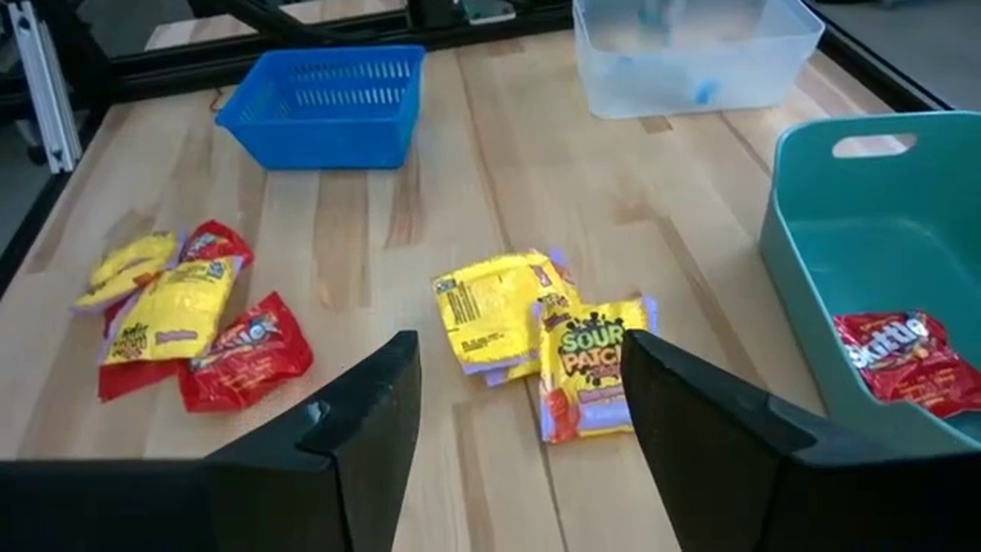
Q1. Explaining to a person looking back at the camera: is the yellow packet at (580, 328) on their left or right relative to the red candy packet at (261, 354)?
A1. left

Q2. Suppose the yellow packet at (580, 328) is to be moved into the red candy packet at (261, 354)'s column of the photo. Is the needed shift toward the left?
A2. yes

